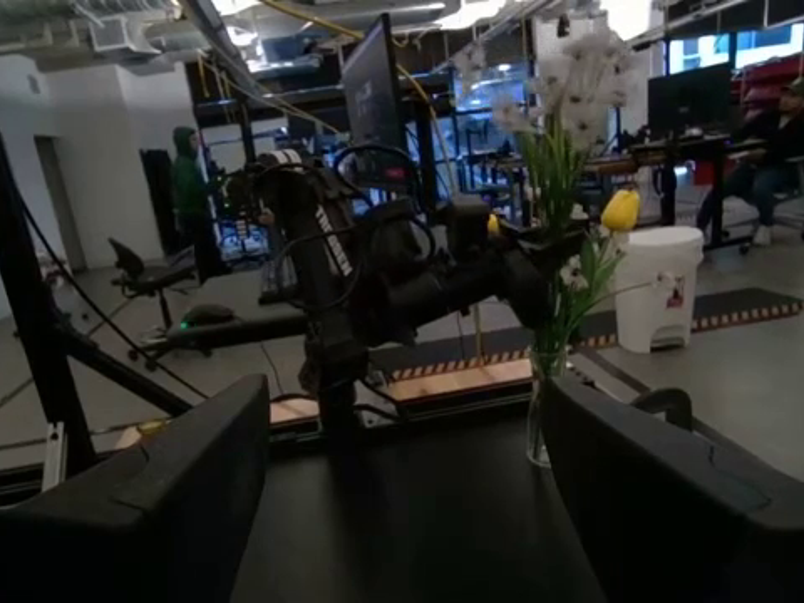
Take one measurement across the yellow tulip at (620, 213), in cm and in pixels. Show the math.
Actual span ≈ 4.7 cm
Endpoints: (616, 230), (626, 189)
Span in pixels = √((626 - 616)² + (230 - 189)²) = 42 px
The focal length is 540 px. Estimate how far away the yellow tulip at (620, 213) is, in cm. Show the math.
Depth = focal length · actual span / span in pixels = 540 · 4.7 / 42 = 60.4 cm
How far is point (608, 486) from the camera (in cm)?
8.1
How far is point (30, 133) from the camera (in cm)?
539.5
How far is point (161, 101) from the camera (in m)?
5.578
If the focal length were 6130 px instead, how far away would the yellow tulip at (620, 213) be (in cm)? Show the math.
Depth = focal length · actual span / span in pixels = 6130 · 4.7 / 42 = 686.0 cm
